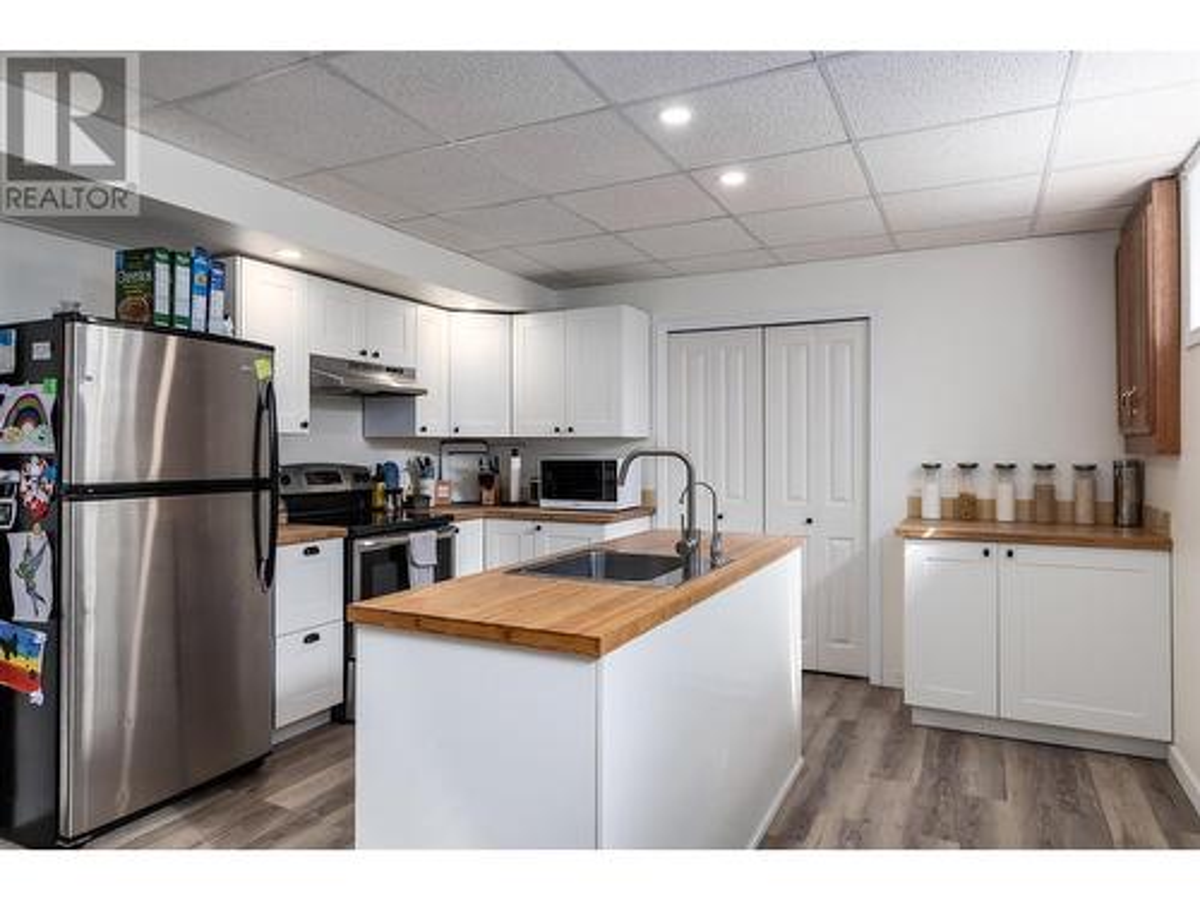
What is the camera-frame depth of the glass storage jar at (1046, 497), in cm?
373.6
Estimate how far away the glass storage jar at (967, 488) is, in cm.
391.4
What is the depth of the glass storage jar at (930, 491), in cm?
393.4
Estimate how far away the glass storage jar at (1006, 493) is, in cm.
375.8
